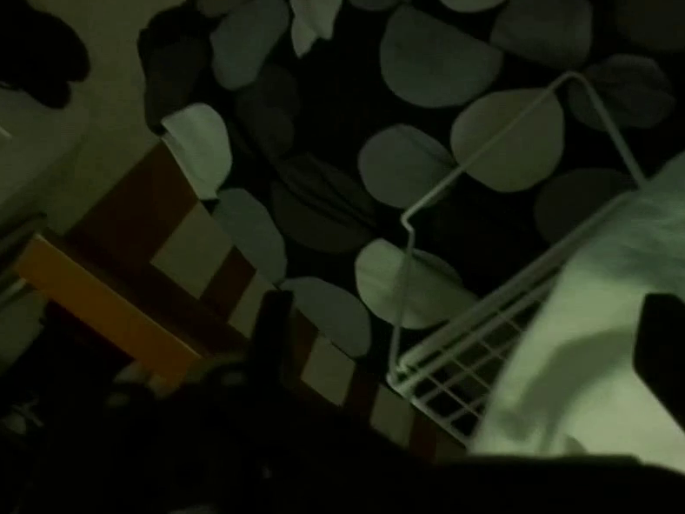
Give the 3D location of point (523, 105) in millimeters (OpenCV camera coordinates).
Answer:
(148, -124, 519)

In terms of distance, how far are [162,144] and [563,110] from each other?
1.411ft

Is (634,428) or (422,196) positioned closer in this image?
(634,428)

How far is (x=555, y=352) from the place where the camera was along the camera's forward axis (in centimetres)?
22.2

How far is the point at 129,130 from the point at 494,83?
125.5 centimetres

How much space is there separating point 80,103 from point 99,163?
16.8 cm

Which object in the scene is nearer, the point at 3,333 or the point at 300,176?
the point at 300,176

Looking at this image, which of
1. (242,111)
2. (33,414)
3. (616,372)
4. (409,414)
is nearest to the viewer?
(616,372)

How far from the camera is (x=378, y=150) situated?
1.906 feet

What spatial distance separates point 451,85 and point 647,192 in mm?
285

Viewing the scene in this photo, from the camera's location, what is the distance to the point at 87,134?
1.615 meters

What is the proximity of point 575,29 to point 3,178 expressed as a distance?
1.337m

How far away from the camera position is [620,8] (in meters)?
0.452

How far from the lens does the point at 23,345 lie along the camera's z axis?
1.955m

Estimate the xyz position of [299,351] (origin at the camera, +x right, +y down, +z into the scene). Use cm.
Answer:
(-4.7, 10.4, 70.2)

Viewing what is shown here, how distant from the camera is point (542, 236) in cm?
56.3

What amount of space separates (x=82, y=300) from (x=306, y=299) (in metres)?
0.224

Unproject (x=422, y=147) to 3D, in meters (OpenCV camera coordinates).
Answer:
(0.072, -0.098, 0.567)

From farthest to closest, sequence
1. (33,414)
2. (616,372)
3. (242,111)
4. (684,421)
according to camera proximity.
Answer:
(33,414), (242,111), (616,372), (684,421)

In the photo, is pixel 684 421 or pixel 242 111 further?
pixel 242 111

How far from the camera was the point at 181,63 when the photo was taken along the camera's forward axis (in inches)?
29.00

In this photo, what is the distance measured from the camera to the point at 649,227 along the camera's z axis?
0.812 feet

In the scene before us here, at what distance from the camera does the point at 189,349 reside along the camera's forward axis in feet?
1.921
